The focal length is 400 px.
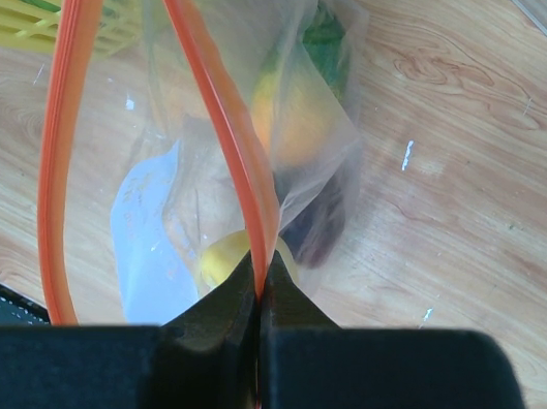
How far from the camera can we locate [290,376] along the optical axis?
1.22 inches

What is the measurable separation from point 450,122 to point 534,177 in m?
0.084

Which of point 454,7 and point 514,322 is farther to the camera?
point 514,322

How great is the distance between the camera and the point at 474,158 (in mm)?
335

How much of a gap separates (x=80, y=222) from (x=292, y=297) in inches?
13.86

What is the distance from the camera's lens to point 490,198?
33.7cm

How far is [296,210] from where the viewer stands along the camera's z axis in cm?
33.4

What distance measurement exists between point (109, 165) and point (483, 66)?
341 mm

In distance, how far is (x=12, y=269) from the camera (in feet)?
1.341

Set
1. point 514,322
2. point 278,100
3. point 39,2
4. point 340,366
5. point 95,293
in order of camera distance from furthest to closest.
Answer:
1. point 95,293
2. point 514,322
3. point 278,100
4. point 39,2
5. point 340,366

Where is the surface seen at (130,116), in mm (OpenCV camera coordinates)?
(-131, -81, 372)

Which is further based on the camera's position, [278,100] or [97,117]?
[97,117]

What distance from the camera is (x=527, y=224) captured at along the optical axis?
1.101 ft

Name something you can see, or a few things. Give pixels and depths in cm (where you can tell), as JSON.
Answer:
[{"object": "zip-top bag", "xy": [331, 96], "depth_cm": 32.1}, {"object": "red-orange zipper", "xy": [219, 117]}]

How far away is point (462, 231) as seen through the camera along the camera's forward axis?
34.4cm

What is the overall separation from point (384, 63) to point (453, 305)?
0.220m

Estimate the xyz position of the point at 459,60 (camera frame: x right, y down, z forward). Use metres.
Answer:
(0.154, -0.119, 0.328)

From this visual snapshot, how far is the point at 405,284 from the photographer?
0.356m
